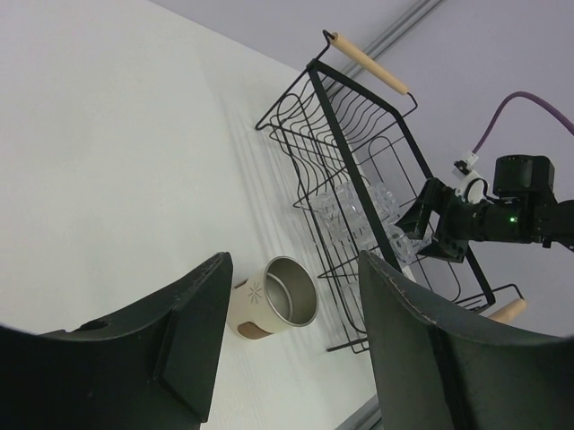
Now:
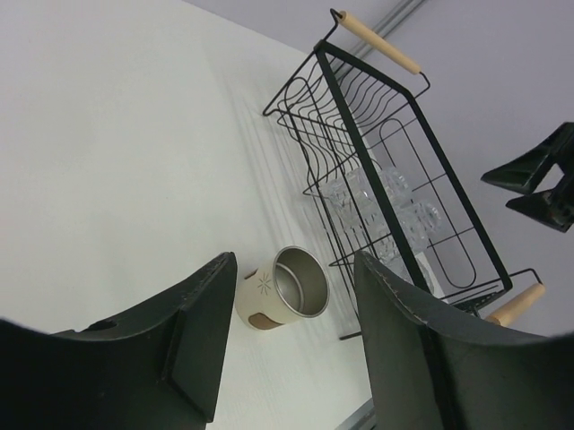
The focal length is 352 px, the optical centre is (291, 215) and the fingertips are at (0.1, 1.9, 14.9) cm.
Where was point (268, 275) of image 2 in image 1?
[259, 284]
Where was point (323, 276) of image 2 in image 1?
[312, 286]
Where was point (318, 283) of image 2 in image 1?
[308, 293]
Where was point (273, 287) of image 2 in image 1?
[264, 295]
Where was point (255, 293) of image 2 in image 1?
[245, 302]
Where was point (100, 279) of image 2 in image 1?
[86, 283]
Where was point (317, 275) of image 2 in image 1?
[307, 285]
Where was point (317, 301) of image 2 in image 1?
[306, 310]
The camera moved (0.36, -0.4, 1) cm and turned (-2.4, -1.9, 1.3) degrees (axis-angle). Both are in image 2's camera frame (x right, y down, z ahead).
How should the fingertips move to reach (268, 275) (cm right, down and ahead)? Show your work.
In image 1: (259, 284)
Lens distortion: small
Without the rotation = (259, 284) rotated by (2.4, 1.9, -1.3) degrees = (272, 269)
Shift in y = 269 - 275 = -6 px, too small to triangulate
Estimated depth: about 35.1 cm
Right of the camera = (x - centre x) * depth / focal length = (268 - 291) * 35.1 / 352 = -2.3 cm
Down from the camera = (y - centre y) * depth / focal length = (275 - 215) * 35.1 / 352 = 6.0 cm
Offset = (right, down, depth) - fingertips = (-2.3, 6.0, 35.1) - (0.1, 1.9, 14.9) = (-2.4, 4.1, 20.2) cm
Is that point where the fingertips would close? no
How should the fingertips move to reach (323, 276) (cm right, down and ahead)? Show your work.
In image 1: (312, 286)
Lens distortion: small
Without the rotation = (312, 286) rotated by (2.4, 1.9, -1.3) degrees = (325, 270)
Shift in y = 270 - 276 = -6 px, too small to triangulate
Estimated depth: about 39.2 cm
Right of the camera = (x - centre x) * depth / focal length = (323 - 291) * 39.2 / 352 = 3.6 cm
Down from the camera = (y - centre y) * depth / focal length = (276 - 215) * 39.2 / 352 = 6.8 cm
Offset = (right, down, depth) - fingertips = (3.6, 6.8, 39.2) - (0.1, 1.9, 14.9) = (3.5, 4.9, 24.3) cm
Is that point where the fingertips would close? no
